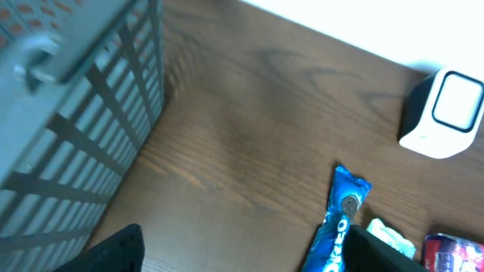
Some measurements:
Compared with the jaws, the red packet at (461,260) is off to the right.
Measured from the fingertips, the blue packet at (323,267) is 29 cm away.
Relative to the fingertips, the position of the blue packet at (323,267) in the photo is lower.
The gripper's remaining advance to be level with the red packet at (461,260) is 17 cm.
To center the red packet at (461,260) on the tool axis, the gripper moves 29 cm to the right and 21 cm down.
